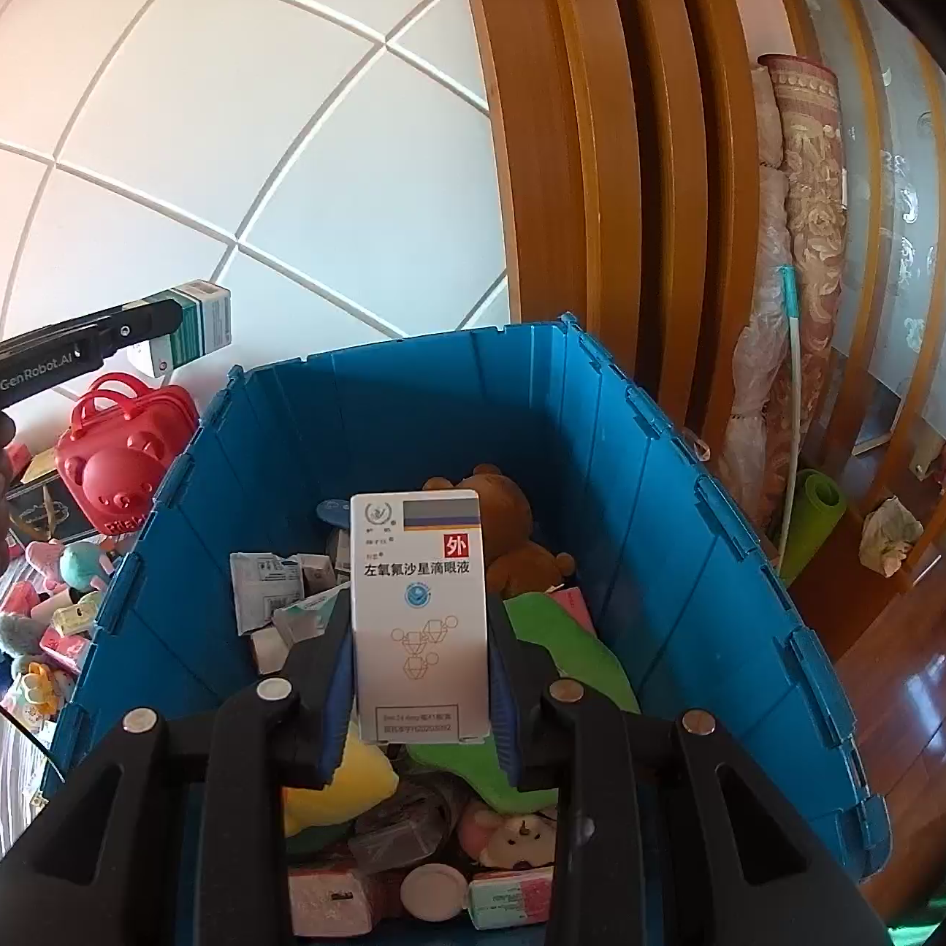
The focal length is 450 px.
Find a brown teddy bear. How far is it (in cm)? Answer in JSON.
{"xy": [508, 523], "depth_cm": 49.8}
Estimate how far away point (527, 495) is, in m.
0.608
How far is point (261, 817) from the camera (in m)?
0.046
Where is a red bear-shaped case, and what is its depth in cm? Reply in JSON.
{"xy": [125, 457], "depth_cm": 64.8}
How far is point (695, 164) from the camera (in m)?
0.471
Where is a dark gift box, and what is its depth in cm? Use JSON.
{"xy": [37, 508], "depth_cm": 71.2}
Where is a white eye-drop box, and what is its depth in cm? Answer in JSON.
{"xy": [417, 611], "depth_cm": 9.9}
